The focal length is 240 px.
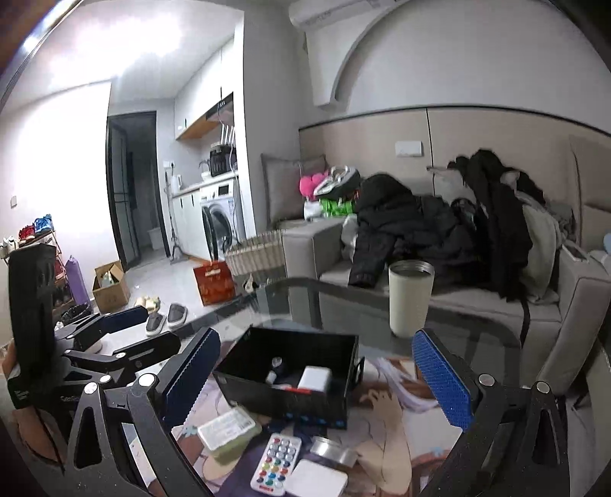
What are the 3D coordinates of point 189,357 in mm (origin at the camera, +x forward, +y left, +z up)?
(82, 53, -38)

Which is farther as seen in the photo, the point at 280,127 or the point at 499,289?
the point at 280,127

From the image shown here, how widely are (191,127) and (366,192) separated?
2440 millimetres

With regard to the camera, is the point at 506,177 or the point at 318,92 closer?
the point at 506,177

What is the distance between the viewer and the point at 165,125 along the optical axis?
2.285 m

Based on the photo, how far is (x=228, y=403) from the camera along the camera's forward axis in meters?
0.283

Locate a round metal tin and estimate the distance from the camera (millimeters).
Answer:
[332,451], 176 millimeters

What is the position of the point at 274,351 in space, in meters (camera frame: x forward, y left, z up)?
(0.364, 0.069, -0.142)

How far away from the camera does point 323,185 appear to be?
139.5 cm

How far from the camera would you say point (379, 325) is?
1.537 feet

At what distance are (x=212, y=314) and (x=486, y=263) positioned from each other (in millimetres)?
884

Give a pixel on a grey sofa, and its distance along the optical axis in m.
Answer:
[481, 302], 0.623 m

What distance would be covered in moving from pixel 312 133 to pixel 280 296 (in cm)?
149.2

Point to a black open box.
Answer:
(346,367)

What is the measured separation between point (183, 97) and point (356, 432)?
138.62 inches

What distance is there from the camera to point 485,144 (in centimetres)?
92.7

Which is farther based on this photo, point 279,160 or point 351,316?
point 279,160

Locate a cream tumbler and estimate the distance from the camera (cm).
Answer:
(409, 298), 37.6 cm

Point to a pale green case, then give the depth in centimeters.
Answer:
(225,424), 23.5 centimeters

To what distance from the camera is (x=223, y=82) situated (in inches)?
61.49

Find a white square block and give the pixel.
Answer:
(317, 480)

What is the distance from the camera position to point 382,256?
0.867m

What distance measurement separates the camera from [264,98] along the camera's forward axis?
4.456 ft
